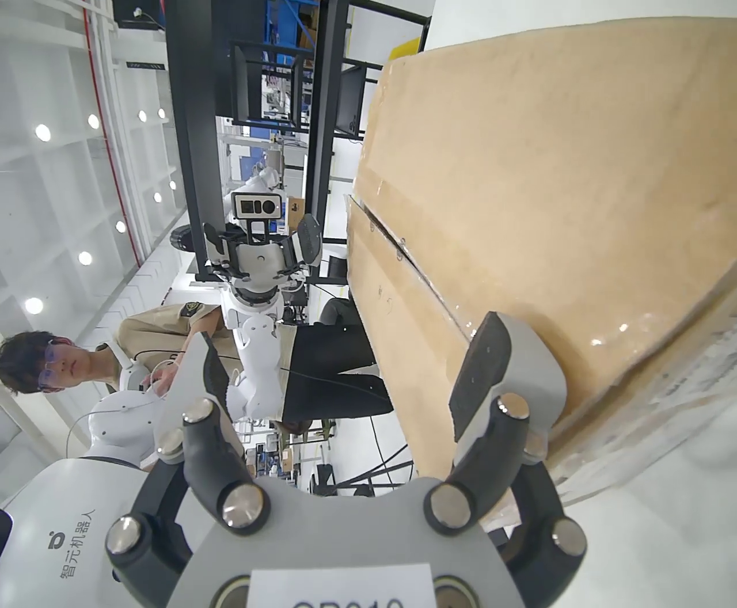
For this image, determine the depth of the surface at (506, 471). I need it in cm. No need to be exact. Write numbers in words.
six centimetres

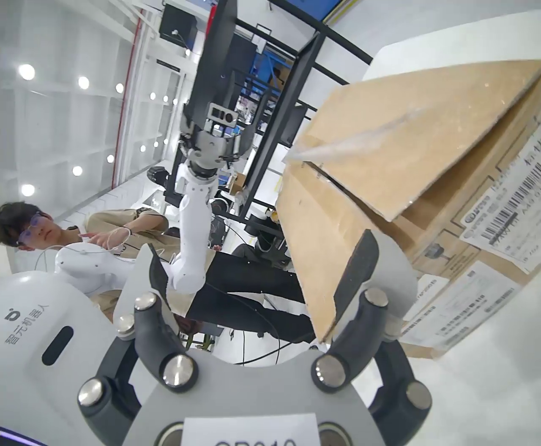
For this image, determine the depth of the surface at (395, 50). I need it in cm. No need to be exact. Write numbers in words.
forty-seven centimetres

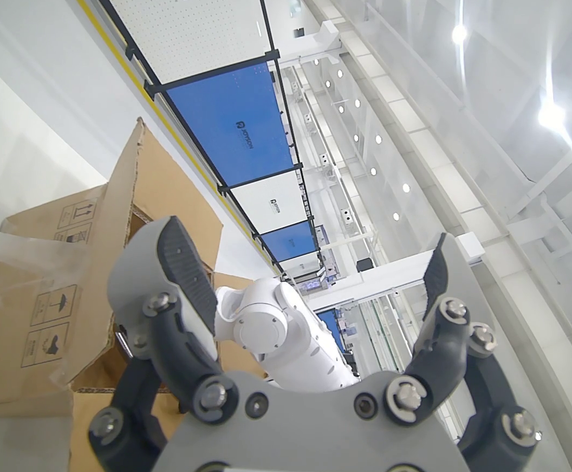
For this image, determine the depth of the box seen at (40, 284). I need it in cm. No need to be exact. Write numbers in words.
twenty-eight centimetres

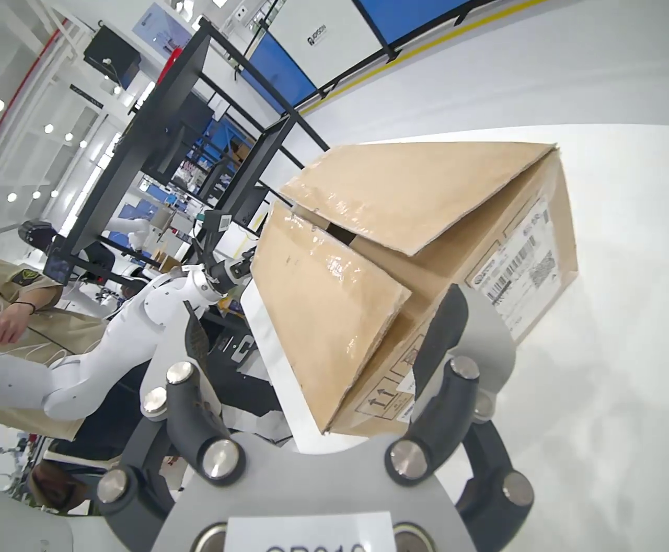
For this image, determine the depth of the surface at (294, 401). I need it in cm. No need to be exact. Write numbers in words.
forty-three centimetres

